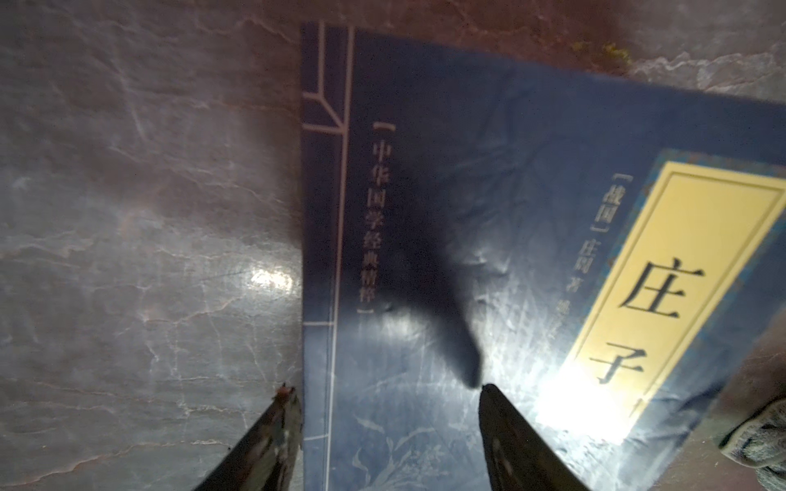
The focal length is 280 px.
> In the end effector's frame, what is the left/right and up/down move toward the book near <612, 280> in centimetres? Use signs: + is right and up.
7.6, 3.5
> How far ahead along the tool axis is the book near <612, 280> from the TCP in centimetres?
1.6
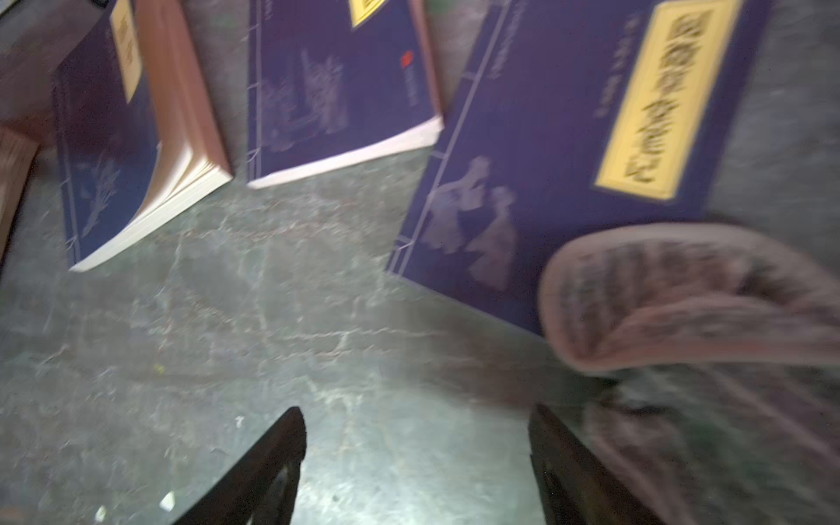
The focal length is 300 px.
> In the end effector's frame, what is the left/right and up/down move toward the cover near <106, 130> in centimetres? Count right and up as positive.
-23.8, 7.0
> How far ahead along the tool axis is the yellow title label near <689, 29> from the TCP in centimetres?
12.0
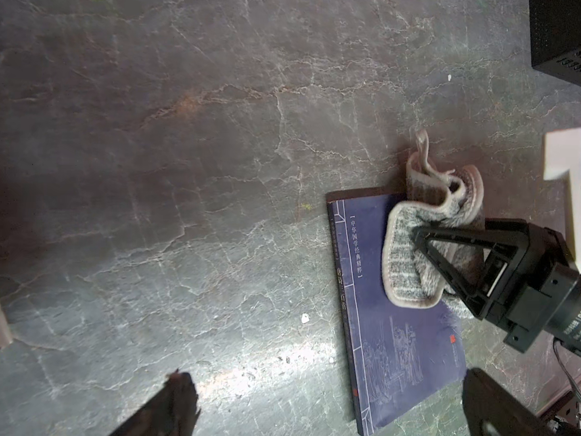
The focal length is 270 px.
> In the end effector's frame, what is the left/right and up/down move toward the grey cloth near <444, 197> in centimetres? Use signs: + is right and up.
9.0, 1.3
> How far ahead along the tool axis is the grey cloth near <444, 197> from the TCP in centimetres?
14.0
